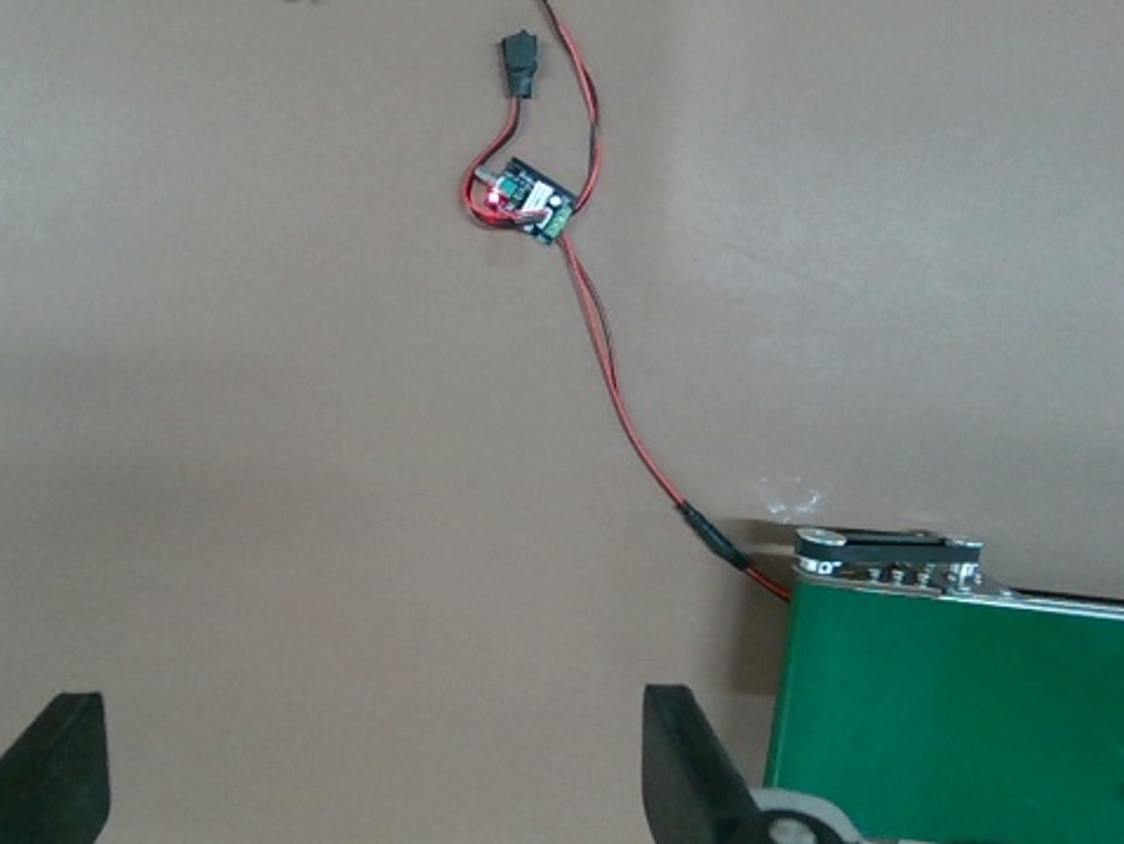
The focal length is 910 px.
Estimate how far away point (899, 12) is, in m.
0.558
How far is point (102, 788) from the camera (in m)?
0.151
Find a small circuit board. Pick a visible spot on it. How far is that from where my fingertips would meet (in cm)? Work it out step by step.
Where the fingertips would meet: pixel (380, 709), depth ≈ 16.4 cm
Small circuit board: pixel (520, 191), depth ≈ 56.4 cm
Forward = object depth - fingertip depth = 56.4 - 16.4 = 40.0 cm
Right of the fingertips ≈ 6.2 cm
Down from the fingertips ≈ -16.9 cm
Distance = √(forward² + right² + down²) = √(40.0² + 6.2² + (-16.9)²) = 43.9 cm
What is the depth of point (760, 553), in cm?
59.3
